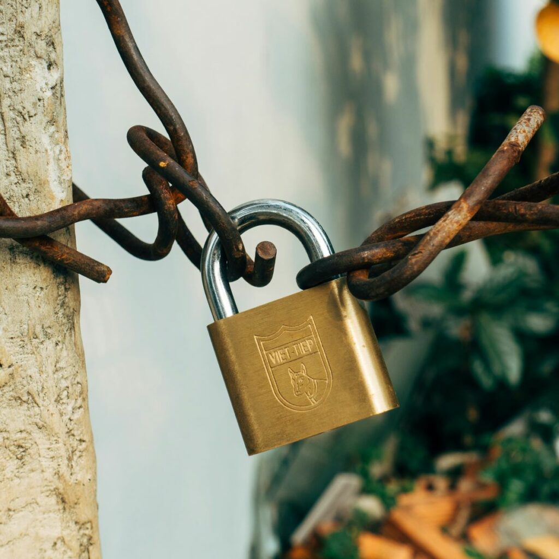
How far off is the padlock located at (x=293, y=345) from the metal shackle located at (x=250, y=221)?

About 1.6 inches

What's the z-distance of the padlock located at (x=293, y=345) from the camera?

About 12.6 inches

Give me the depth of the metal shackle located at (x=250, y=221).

About 12.6 inches

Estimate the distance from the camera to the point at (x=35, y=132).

About 11.8 inches

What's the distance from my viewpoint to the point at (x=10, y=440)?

About 11.9 inches

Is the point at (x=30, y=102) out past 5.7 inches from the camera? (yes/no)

Yes

